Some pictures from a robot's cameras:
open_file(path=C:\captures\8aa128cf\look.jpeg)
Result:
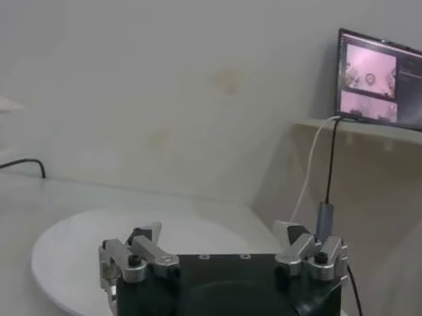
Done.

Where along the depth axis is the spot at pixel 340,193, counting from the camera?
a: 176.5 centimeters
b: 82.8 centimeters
b
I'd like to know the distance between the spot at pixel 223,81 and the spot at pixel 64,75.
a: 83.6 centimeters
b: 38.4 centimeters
b
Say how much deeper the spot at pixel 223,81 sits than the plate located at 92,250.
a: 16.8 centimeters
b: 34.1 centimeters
b
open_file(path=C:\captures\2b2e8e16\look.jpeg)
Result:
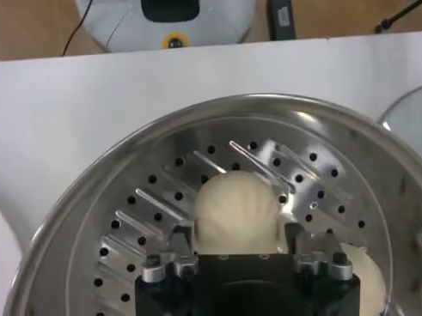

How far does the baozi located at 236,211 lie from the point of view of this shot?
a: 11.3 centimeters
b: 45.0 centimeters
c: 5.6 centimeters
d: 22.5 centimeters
d
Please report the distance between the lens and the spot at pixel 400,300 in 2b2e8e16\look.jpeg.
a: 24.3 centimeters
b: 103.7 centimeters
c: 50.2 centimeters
a
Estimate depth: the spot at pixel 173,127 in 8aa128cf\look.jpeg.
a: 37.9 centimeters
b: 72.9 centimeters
b
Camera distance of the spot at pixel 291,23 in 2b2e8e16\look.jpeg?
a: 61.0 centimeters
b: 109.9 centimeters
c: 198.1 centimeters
b
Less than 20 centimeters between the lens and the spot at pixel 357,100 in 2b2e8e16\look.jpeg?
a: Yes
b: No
b
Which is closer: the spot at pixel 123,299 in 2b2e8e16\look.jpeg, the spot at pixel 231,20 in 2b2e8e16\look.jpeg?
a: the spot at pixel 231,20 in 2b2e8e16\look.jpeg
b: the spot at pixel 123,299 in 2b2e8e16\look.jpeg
b
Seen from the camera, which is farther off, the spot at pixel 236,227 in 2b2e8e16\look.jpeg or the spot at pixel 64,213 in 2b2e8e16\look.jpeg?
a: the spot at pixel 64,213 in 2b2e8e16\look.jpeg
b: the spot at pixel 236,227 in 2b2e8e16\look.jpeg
b
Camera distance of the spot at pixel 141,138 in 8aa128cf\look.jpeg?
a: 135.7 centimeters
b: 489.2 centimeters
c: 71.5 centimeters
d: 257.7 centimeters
c
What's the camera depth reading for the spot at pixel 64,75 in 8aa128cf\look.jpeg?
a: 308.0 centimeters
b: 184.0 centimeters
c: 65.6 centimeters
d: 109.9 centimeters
c
